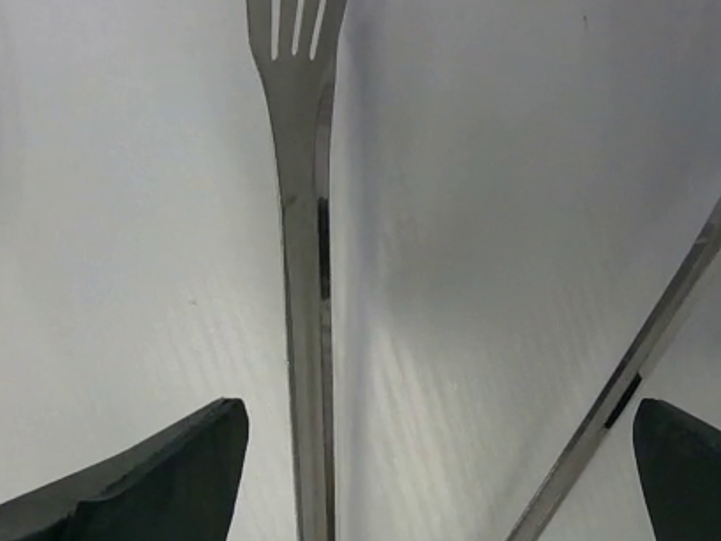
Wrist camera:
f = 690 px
Estimate depth: the point at (196,355). Use a full sentence.
Answer: Along the camera's viewing axis, the point at (196,355) is 0.205 meters out.
does the point at (371,198) exceed 0.39 meters in distance from the camera
Answer: no
Verify: the point at (2,413) has smaller depth from the camera than the point at (184,517).
Answer: no
dist the point at (536,159) to the point at (16,459)? Use a full sentence.
Answer: The real-world distance between the point at (536,159) and the point at (16,459) is approximately 0.200 meters.
